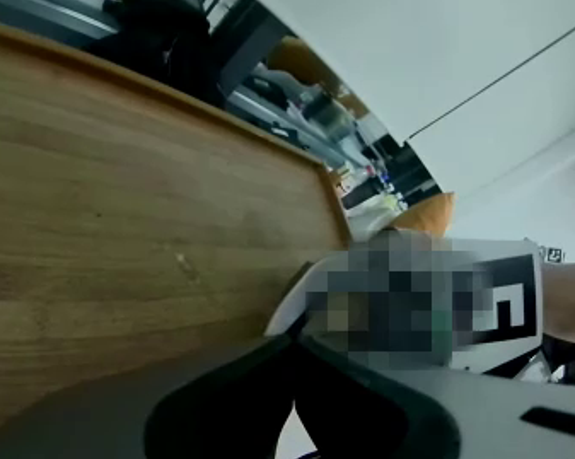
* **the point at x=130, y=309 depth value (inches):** 6
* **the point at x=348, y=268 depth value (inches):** 7
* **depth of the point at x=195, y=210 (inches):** 9
